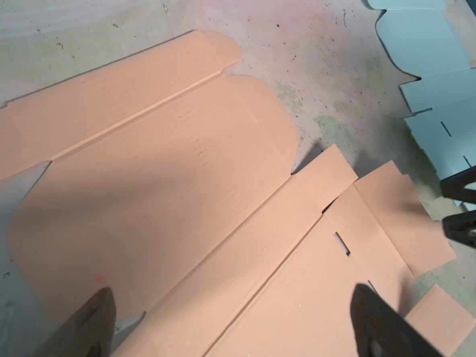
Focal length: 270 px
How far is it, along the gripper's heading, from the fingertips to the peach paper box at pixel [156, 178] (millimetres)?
96 mm
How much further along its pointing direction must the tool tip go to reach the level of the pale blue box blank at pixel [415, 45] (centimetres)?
33.7 cm
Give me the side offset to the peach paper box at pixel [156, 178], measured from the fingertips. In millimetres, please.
left: 50 mm
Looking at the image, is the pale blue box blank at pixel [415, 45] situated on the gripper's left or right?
right
